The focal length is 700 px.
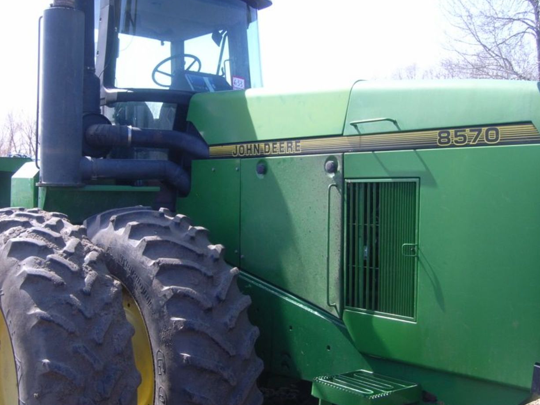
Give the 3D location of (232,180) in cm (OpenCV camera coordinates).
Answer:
(-22, -13, 415)

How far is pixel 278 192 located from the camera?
3.89 metres

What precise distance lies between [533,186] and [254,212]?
162 cm

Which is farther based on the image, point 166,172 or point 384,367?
point 166,172

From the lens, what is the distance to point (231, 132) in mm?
4143

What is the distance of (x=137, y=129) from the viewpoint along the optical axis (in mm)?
4196

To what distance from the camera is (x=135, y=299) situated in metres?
3.37

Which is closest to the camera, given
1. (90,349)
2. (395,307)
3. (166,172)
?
(90,349)

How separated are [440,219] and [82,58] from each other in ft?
7.20

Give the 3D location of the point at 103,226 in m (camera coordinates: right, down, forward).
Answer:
(-0.86, 0.12, 3.59)

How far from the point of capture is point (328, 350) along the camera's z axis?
361cm

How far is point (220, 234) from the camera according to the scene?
4.23 m

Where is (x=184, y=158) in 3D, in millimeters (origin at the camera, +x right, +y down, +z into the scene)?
(-548, -277, 4434)

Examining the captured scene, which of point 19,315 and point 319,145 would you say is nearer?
point 19,315

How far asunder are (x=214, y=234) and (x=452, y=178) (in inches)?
63.7

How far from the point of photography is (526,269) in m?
2.97

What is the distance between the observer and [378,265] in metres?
3.48

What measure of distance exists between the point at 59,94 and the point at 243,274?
57.1 inches

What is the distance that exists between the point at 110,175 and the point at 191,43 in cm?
112

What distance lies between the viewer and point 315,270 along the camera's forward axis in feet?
12.2

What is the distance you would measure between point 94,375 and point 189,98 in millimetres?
2113

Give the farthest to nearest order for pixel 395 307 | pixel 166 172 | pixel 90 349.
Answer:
pixel 166 172, pixel 395 307, pixel 90 349
